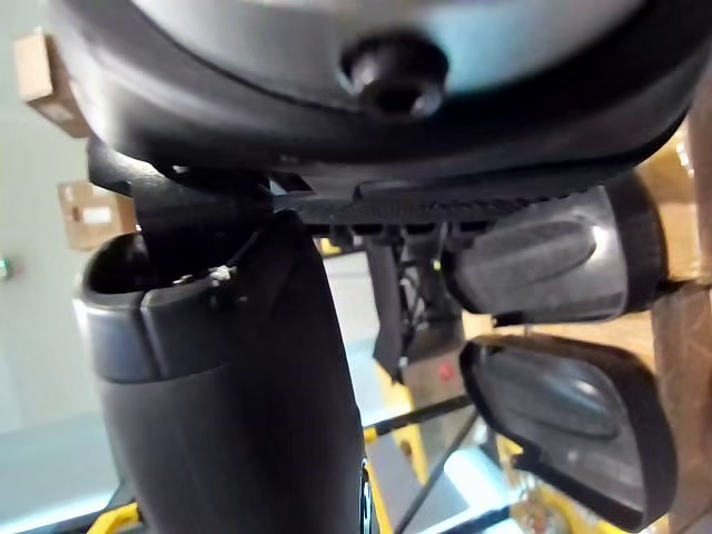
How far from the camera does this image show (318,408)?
0.074 metres

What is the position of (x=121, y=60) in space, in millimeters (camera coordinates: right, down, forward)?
(-33, -29, 45)

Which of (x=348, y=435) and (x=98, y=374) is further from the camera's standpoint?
(x=348, y=435)

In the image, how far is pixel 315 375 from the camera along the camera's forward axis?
74 mm

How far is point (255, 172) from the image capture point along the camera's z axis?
2.44 inches

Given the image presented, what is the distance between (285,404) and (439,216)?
2.20 inches

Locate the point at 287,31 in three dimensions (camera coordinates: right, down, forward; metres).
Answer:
(-0.010, -0.031, 0.042)

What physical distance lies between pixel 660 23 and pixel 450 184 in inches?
1.43

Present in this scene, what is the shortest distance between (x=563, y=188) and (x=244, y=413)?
0.252 ft

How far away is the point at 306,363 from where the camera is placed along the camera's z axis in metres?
0.071

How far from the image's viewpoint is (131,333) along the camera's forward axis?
0.050 meters

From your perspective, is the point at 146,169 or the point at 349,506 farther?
the point at 349,506

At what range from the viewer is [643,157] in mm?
64

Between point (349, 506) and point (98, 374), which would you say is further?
point (349, 506)

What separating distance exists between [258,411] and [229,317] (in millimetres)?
19

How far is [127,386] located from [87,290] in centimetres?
1.7

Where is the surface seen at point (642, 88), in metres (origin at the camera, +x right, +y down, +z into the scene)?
(0.042, -0.028, 0.050)

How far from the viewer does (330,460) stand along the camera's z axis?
7.9 cm

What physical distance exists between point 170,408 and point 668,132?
0.099m

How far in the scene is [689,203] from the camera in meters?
0.224

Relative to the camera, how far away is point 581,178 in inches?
2.60
